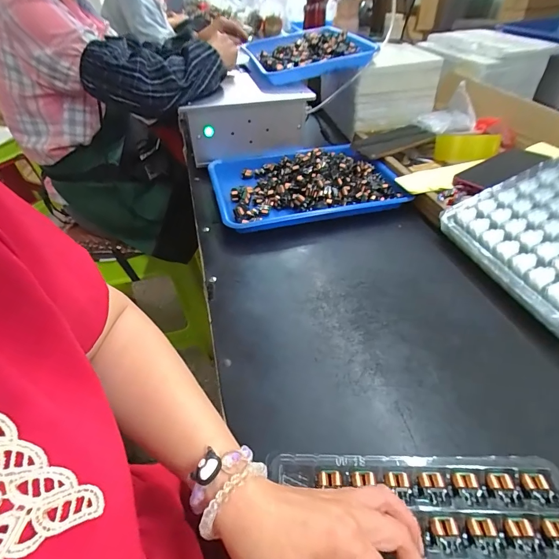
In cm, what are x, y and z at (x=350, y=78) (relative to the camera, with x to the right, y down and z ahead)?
(15.4, -43.6, 78.1)

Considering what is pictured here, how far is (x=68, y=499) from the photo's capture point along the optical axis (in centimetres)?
16.0

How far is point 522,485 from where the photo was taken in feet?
0.958

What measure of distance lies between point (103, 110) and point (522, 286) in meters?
0.787

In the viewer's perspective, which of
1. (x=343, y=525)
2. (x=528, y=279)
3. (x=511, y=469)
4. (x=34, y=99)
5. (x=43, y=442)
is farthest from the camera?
(x=34, y=99)

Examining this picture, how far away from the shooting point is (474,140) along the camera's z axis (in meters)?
0.699

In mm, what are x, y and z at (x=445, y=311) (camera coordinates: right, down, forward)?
(211, 40, 456)

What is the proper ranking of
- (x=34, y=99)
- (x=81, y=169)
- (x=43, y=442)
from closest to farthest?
(x=43, y=442) → (x=34, y=99) → (x=81, y=169)

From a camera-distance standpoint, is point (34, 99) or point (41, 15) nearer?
point (41, 15)

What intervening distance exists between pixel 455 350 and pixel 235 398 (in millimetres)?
255

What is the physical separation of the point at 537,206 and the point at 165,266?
81.5 cm

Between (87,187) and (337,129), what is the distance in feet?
2.028

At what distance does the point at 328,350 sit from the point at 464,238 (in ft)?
0.886

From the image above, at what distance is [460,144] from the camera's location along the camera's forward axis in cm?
72.1

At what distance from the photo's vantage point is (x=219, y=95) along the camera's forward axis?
2.203 ft

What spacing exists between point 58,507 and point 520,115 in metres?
0.891

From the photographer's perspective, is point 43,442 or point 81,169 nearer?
point 43,442

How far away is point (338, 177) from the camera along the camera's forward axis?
64.4cm

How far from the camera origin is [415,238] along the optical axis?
57.2 cm

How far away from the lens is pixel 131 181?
0.827 metres

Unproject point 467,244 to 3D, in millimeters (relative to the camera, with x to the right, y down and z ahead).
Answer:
(266, -49, 506)

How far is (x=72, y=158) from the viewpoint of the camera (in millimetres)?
765
